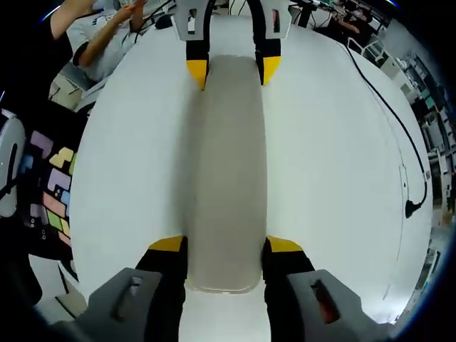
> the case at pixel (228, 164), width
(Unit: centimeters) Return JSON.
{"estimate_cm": 5.0}
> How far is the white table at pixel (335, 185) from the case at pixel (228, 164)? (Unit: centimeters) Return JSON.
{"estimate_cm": 12.2}
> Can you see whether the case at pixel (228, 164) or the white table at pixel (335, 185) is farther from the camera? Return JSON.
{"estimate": "white table"}
